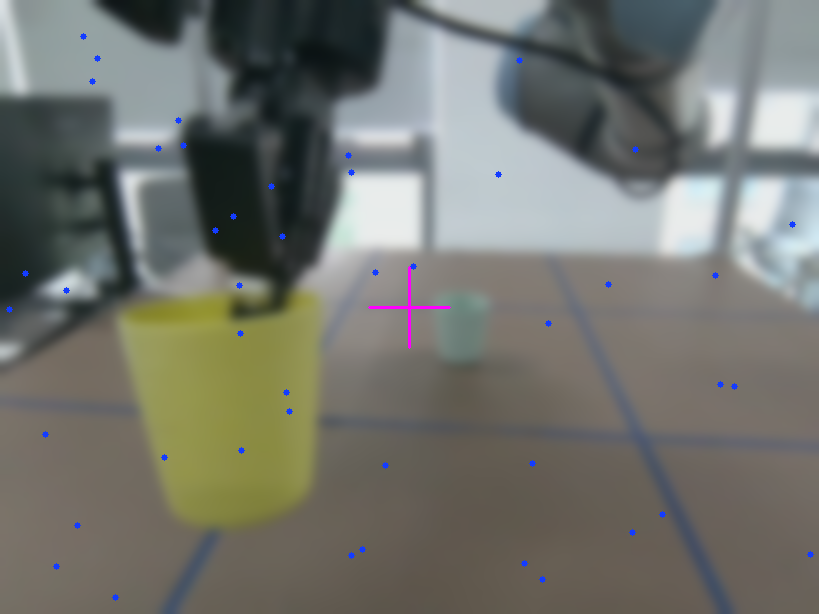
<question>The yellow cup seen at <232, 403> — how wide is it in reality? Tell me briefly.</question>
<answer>My estimate is 0.076m.</answer>
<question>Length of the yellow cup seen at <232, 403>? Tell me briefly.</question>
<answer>That's around 0.108m.</answer>
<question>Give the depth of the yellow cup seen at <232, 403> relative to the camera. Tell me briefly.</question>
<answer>I'd say 0.246m.</answer>
